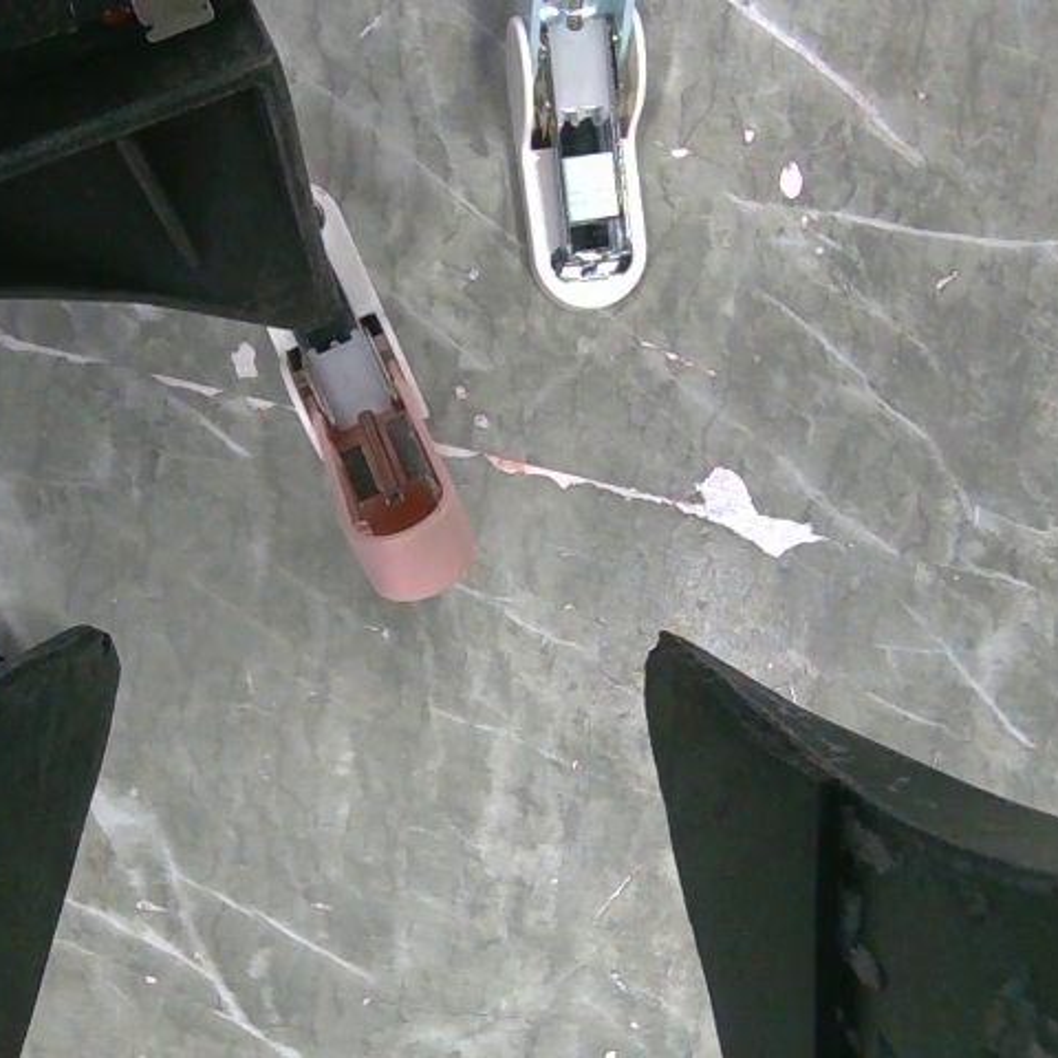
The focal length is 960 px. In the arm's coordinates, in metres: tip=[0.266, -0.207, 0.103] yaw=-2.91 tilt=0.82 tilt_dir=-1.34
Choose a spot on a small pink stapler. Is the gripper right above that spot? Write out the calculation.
Small pink stapler: pixel (349, 375)
Spot straight below the gripper: (392, 577)
Offset right in the image ≈ -0.009 m
Offset up in the image ≈ 0.048 m
Image right, in the arm's axes = (cos(yaw), sin(yaw)) = (cos(-2.91), sin(-2.91)) = (-0.973, -0.230)
Image up, in the arm's axes = (-sin(yaw), cos(yaw)) = (0.230, -0.973)
Move = offset right × image right + offset up × image up = -0.009 × (-0.973, -0.230) + 0.048 × (0.230, -0.973) = (0.020, -0.045) m
Target = tip + move = (0.266, -0.207) + (0.020, -0.045) = (0.286, -0.252) m
Distance to move = √(0.020² + (-0.045)²) = 0.049 m
Lined up (within 0.02 m)? 0.049 ≥ 0.02, so no
